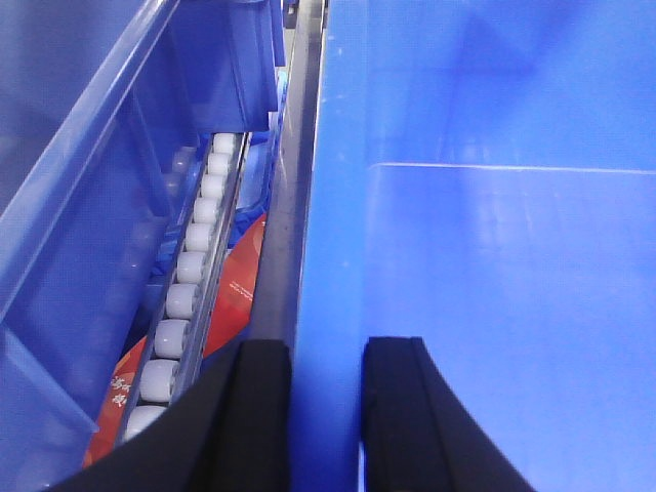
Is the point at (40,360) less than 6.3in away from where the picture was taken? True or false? False
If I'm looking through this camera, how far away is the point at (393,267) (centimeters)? 31.5cm, roughly.
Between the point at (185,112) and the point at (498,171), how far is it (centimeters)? It comes to 29.7cm.
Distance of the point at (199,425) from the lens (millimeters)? Somewhere near 78mm.
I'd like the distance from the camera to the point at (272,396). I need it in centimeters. 9.2cm.
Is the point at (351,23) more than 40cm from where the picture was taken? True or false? False
